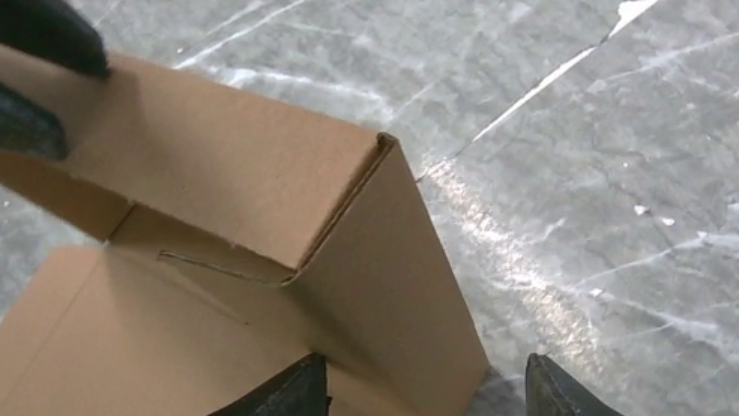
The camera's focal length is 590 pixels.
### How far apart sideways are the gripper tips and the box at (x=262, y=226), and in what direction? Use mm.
The off-center distance of the box from the gripper centerline is 27 mm left.

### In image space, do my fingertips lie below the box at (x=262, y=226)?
Yes.

